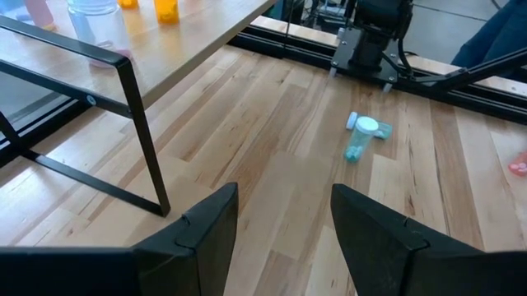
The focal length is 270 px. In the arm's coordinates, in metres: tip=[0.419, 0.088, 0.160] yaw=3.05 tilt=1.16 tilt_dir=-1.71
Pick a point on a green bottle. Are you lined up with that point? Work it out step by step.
Green bottle: at (361, 137)
Spot straight below the gripper: below the picture
Offset right in the picture ≈ 0.124 m
Offset up in the picture ≈ 0.189 m
Picture right, in the arm's axes = (cos(yaw), sin(yaw)) = (cos(3.05), sin(3.05)) = (-0.996, 0.091)
Picture up, in the arm's axes = (-sin(yaw), cos(yaw)) = (-0.091, -0.996)
Move = offset right × picture right + offset up × picture up = 0.124 × (-0.996, 0.091) + 0.189 × (-0.091, -0.996) = (-0.141, -0.177) m
Goal = tip + move = (0.419, 0.088) + (-0.141, -0.177) = (0.278, -0.089) m
Distance to move = √((-0.141)² + (-0.177)²) = 0.226 m
Lined up (within 0.02 m)? 0.226 ≥ 0.02, so no
